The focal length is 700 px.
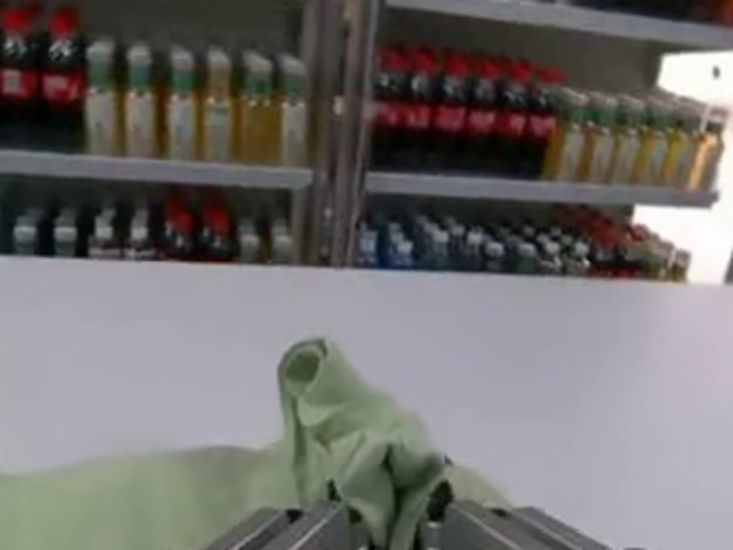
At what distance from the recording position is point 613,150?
1.584 meters

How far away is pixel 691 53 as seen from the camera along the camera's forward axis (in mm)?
1824

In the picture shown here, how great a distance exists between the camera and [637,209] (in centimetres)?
202.1

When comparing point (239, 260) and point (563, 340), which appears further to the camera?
point (239, 260)

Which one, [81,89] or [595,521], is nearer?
[595,521]

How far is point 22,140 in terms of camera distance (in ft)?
4.141

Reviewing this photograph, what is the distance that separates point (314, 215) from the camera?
1.405m

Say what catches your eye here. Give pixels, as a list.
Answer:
- shirt [354,433]

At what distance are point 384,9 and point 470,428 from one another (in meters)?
1.030

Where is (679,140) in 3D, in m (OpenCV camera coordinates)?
(0.710, -0.304, 1.624)

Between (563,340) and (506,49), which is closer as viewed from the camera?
(563,340)

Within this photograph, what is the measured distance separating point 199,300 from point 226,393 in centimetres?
14.0

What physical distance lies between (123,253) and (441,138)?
2.273 feet

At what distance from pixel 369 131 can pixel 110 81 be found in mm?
486

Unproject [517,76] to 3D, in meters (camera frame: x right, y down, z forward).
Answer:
(0.314, -0.412, 1.498)

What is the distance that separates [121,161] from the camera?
50.42 inches

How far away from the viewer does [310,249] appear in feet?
4.716

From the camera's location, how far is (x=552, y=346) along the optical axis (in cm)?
53.4
